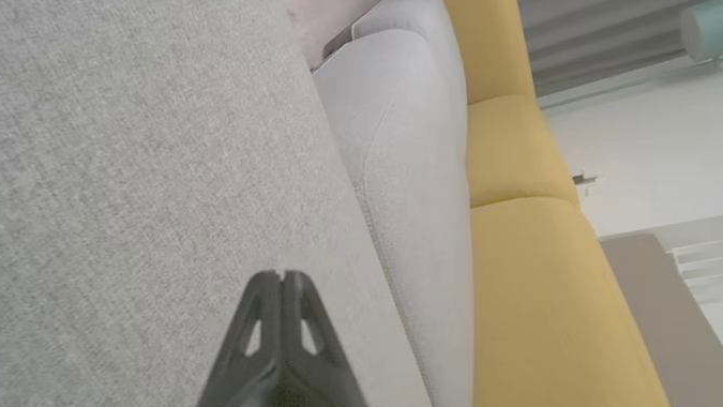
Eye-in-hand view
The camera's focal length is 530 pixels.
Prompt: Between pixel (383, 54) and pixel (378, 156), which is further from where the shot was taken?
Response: pixel (383, 54)

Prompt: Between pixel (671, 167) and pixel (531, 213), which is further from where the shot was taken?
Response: pixel (671, 167)

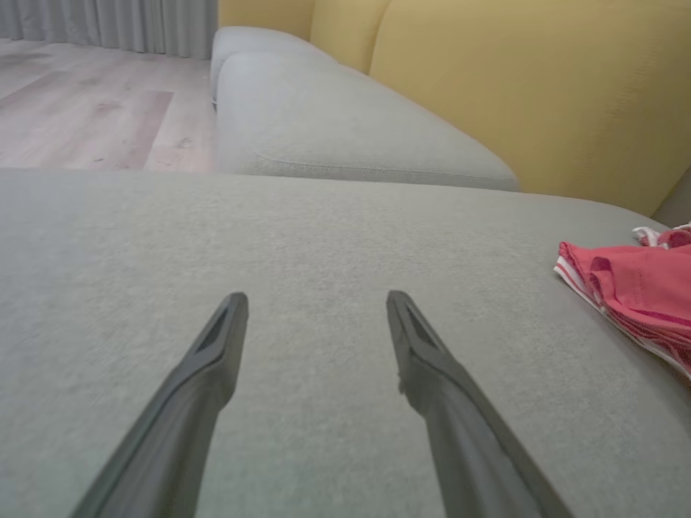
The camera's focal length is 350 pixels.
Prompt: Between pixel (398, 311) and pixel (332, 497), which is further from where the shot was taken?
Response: pixel (332, 497)

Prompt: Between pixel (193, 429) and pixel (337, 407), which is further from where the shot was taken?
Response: pixel (337, 407)

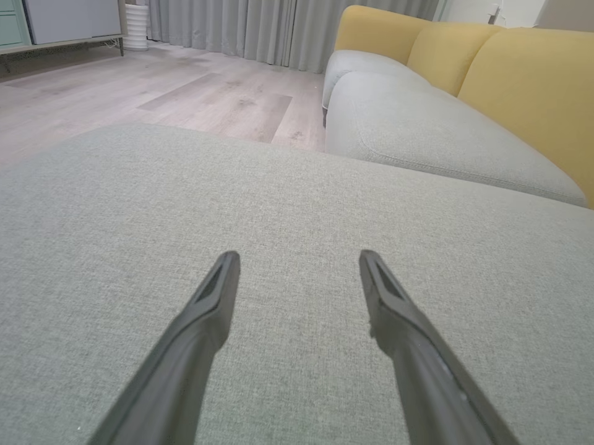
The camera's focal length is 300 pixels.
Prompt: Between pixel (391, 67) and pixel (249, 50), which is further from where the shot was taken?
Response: pixel (249, 50)

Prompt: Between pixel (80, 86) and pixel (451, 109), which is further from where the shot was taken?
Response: pixel (80, 86)

